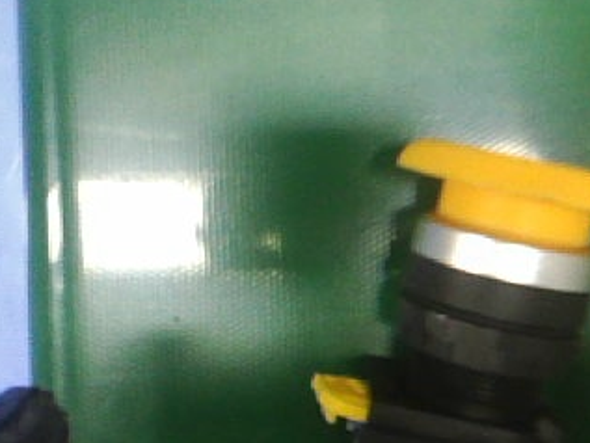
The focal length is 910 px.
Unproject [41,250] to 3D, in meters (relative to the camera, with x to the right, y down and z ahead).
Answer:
(-0.047, 0.005, 0.173)

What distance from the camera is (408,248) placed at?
163 millimetres

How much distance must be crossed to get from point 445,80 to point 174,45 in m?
0.05

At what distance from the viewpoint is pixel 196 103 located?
0.17 metres

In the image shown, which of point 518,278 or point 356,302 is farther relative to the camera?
point 356,302

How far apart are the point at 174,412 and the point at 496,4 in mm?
93

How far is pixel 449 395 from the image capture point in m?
0.13

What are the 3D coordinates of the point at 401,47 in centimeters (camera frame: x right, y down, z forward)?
(1.9, -3.1, 16.2)

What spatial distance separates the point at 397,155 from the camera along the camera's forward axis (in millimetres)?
163

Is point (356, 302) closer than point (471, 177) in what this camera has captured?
No

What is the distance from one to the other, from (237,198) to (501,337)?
5.7 cm

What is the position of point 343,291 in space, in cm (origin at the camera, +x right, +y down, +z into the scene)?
(0.9, 1.3, 16.4)

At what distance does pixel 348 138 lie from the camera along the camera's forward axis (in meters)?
0.16

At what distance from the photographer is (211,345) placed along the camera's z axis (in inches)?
6.53

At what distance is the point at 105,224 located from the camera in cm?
16.7

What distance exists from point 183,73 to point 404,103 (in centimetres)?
4.0

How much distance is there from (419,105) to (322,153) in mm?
19

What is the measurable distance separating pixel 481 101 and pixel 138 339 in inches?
2.96

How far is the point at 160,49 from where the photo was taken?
16.5 centimetres

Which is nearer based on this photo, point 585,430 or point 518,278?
point 518,278

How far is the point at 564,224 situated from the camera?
0.434 ft
